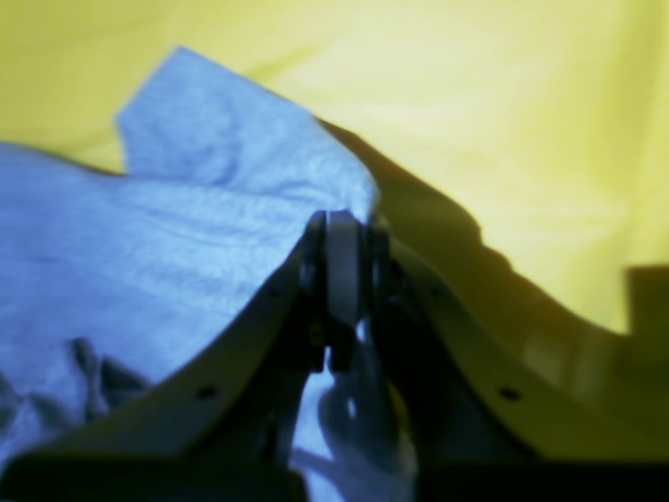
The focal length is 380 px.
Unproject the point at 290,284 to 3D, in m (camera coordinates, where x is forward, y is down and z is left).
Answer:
(0.089, 0.008, 0.010)

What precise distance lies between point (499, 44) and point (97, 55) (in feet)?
0.881

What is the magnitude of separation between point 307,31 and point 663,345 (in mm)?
207

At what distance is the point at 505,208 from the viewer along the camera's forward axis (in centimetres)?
14.9

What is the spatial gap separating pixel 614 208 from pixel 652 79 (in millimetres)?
49

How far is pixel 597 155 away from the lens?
5.39 inches

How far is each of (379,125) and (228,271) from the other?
9.8 centimetres

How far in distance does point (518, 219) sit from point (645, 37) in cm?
8.0

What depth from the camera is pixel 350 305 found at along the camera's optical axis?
92mm

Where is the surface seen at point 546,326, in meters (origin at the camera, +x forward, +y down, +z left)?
(0.139, 0.028, -0.079)

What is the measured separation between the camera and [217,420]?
0.174 ft

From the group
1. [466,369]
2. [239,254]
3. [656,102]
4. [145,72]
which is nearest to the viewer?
[466,369]

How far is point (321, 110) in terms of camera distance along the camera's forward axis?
191 millimetres

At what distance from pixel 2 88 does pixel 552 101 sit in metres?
0.411

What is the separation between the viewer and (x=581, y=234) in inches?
5.38

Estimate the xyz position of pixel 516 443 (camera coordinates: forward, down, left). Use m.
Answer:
(0.049, 0.025, -0.024)

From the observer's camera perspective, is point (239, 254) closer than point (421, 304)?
No

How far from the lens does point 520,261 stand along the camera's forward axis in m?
0.145

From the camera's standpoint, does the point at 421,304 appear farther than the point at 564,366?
No

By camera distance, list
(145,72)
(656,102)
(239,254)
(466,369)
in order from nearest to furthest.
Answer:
(466,369) < (656,102) < (239,254) < (145,72)

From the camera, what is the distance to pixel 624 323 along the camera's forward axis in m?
0.128

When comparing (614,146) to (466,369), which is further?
(614,146)

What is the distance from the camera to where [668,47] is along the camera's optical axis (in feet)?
0.428
